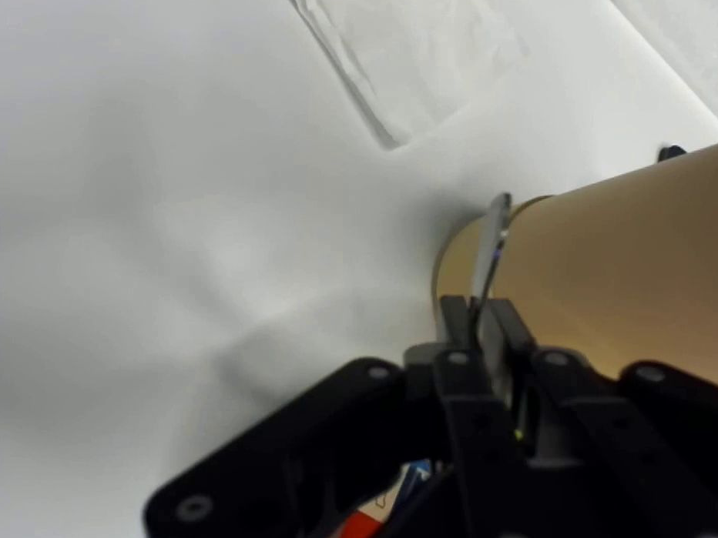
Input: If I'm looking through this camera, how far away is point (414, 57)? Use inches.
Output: 12 in
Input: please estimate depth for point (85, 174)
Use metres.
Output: 0.23 m
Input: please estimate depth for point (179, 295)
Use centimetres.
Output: 24 cm
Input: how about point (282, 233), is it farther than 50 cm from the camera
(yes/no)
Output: no
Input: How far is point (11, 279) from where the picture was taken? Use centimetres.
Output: 21 cm
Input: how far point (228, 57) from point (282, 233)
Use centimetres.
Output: 9 cm
